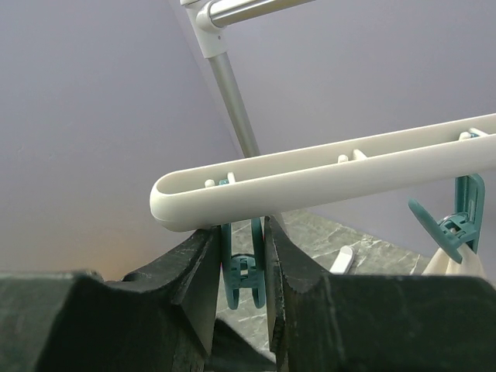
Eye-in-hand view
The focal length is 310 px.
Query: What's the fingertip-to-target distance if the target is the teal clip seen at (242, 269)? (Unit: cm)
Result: 2.4
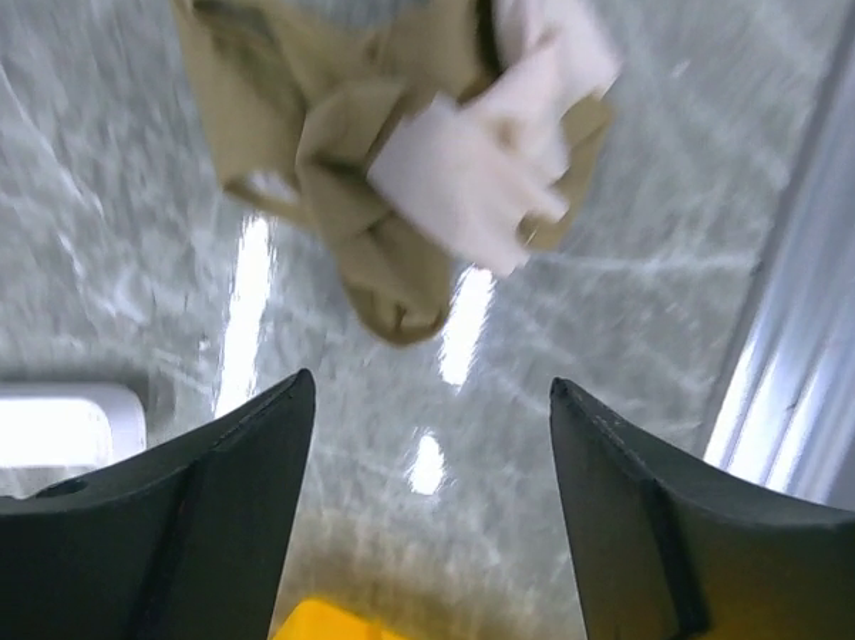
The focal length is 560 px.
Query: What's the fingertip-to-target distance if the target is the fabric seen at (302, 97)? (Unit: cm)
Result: 12.9
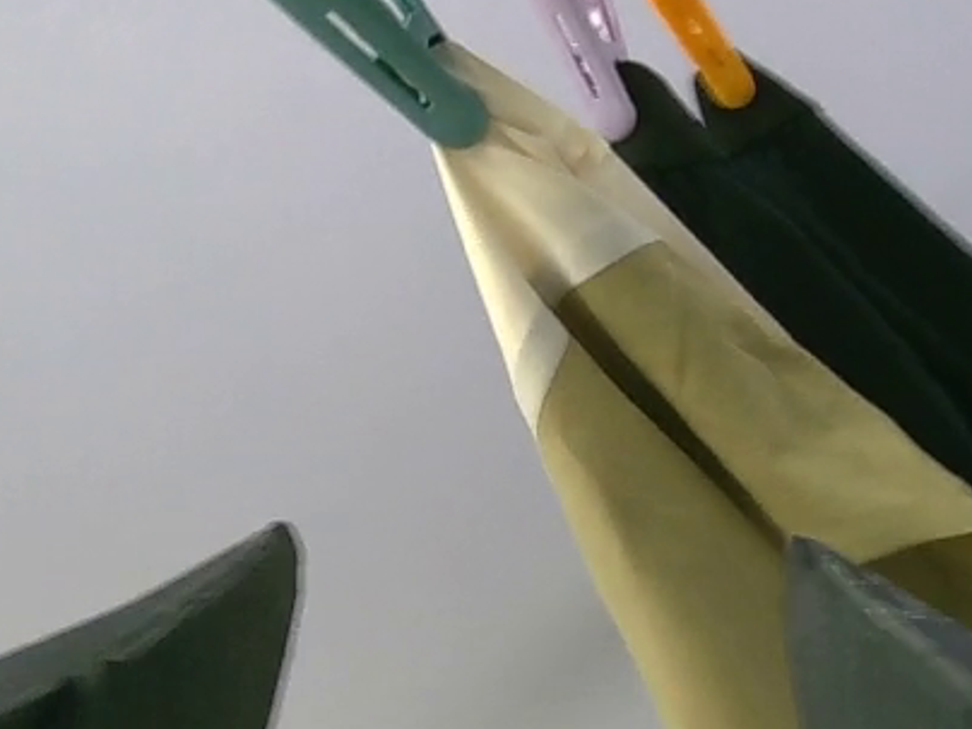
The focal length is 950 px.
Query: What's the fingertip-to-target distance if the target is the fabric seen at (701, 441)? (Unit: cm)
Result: 7.0
